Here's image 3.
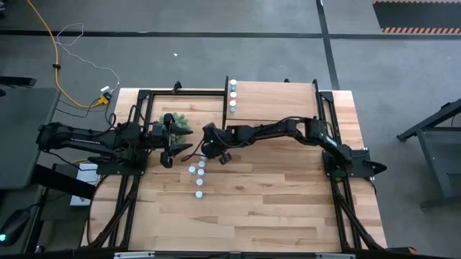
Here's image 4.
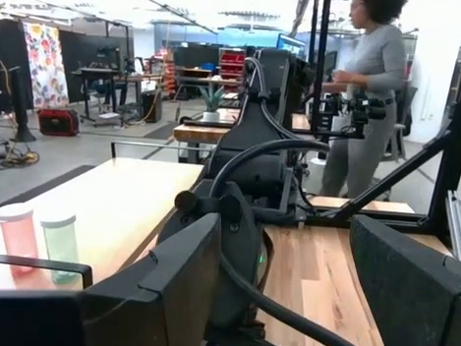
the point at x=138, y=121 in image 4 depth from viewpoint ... 5.2m
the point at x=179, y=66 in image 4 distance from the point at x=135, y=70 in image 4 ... 0.7m
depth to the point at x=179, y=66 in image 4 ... 5.2m
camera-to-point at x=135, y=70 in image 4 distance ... 5.3m
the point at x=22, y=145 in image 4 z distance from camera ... 4.0m
